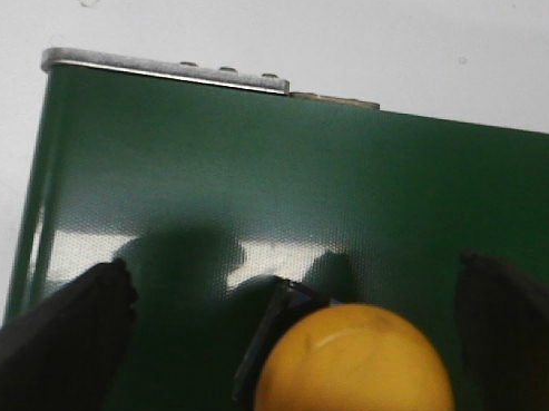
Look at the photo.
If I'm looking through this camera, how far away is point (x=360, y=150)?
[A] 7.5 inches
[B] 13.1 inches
A
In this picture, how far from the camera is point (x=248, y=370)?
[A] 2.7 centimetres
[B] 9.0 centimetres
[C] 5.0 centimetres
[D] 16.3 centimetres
D
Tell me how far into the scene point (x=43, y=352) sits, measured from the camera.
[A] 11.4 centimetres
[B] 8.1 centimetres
B
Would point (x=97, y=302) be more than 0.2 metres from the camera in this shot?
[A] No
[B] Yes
A
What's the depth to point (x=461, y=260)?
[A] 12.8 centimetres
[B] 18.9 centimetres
B
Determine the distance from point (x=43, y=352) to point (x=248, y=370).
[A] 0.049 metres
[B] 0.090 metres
B
